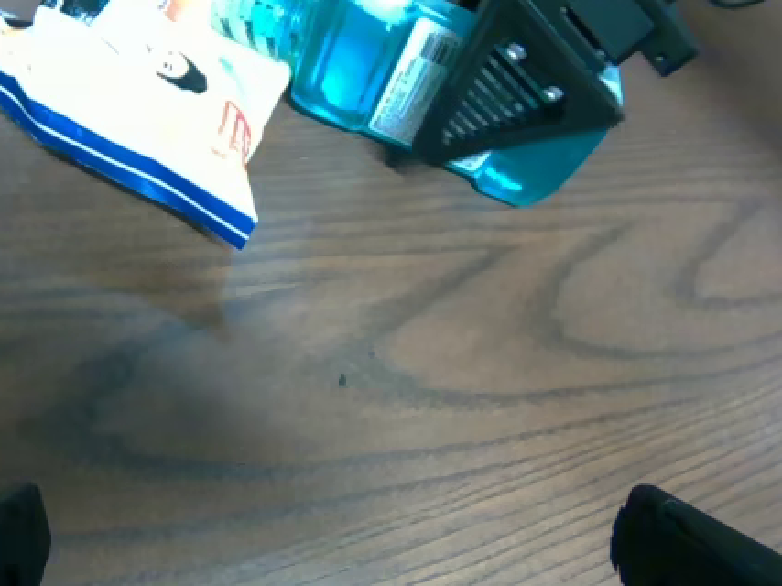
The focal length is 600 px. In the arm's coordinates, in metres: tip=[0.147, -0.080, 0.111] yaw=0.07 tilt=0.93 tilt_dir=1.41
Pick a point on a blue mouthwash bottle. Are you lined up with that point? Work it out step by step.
Blue mouthwash bottle: at (367, 35)
Going straight down, the gripper lands at: (222, 553)
Offset right in the picture: about 0.036 m
Offset up in the picture: about 0.194 m
Picture right, in the arm's axes = (cos(yaw), sin(yaw)) = (cos(0.07), sin(0.07)) = (0.998, 0.070)
Picture up, in the arm's axes = (-sin(yaw), cos(yaw)) = (-0.070, 0.998)
Move = offset right * picture right + offset up * picture up = 0.036 * (0.998, 0.070) + 0.194 * (-0.070, 0.998) = (0.022, 0.196) m
Goal = tip + move = (0.147, -0.080) + (0.022, 0.196) = (0.169, 0.116) m
Distance to move = sqrt(0.022^2 + 0.196^2) = 0.197 m
Lined up (within 0.02 m)? 0.197 >= 0.02, so no
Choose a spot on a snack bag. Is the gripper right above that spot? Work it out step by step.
Snack bag: at (127, 86)
Going straight down, the gripper lands at: (222, 553)
Offset right in the picture: about -0.050 m
Offset up in the picture: about 0.137 m
Picture right, in the arm's axes = (cos(yaw), sin(yaw)) = (cos(0.07), sin(0.07)) = (0.998, 0.070)
Picture up, in the arm's axes = (-sin(yaw), cos(yaw)) = (-0.070, 0.998)
Move = offset right * picture right + offset up * picture up = -0.050 * (0.998, 0.070) + 0.137 * (-0.070, 0.998) = (-0.059, 0.133) m
Goal = tip + move = (0.147, -0.080) + (-0.059, 0.133) = (0.088, 0.053) m
Distance to move = sqrt((-0.059)^2 + 0.133^2) = 0.145 m
Lined up (within 0.02 m)? 0.145 >= 0.02, so no
